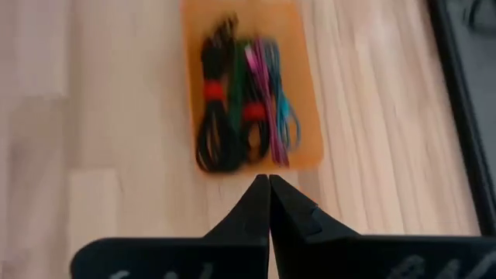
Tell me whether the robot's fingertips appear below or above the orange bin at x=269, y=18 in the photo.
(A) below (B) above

A

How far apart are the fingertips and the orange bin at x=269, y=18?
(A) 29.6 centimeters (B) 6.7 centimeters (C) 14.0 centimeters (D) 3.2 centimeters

A

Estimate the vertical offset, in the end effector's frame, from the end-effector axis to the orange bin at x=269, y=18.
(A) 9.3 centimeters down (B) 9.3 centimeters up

B

